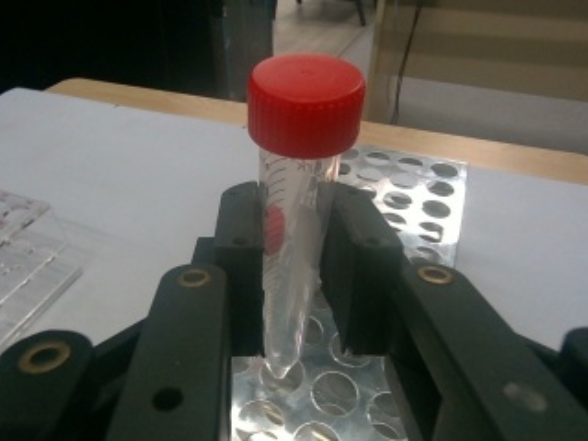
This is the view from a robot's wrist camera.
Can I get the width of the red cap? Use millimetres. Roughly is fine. 18 mm
